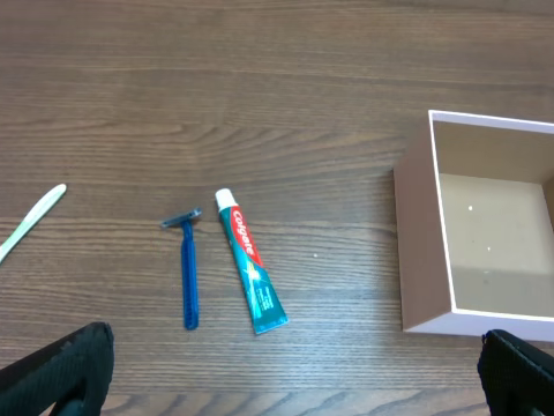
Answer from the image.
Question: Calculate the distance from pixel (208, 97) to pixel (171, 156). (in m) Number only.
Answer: 0.094

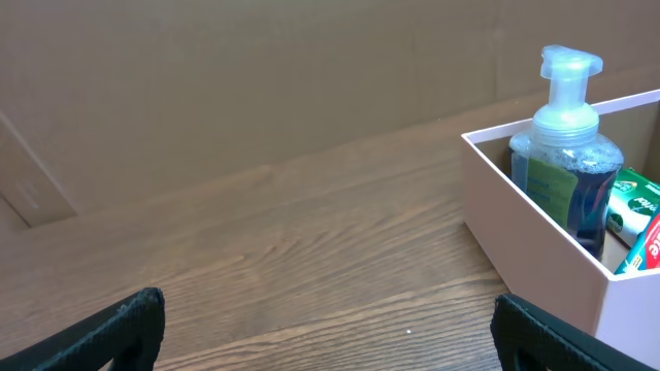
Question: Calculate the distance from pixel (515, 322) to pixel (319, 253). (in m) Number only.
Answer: 0.296

